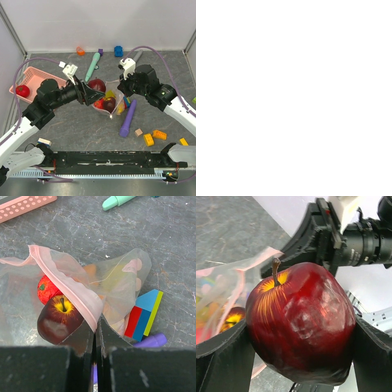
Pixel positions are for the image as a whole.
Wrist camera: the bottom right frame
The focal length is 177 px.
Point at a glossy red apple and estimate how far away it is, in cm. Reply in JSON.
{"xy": [300, 322], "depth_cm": 9.5}
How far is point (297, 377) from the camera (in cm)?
10.8
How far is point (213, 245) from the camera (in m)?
0.53
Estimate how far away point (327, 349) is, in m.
0.10
